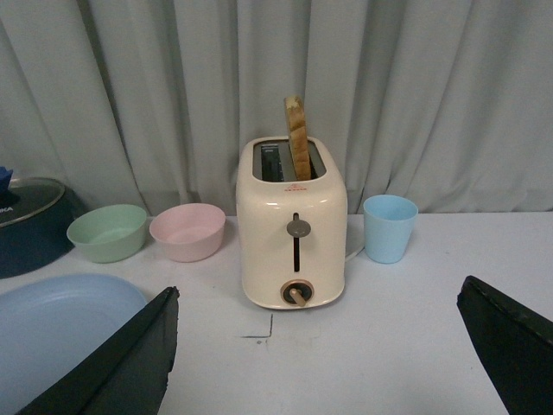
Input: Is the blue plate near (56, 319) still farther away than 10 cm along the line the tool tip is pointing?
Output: yes
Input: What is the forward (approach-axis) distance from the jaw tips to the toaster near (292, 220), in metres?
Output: approx. 0.22 m
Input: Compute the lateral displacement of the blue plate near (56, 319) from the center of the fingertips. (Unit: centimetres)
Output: left by 28 cm
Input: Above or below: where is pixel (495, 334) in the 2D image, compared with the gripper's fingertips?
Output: below
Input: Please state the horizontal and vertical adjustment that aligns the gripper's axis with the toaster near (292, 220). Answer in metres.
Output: right by 0.01 m; down by 0.11 m
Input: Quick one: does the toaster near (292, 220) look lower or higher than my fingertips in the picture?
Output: higher
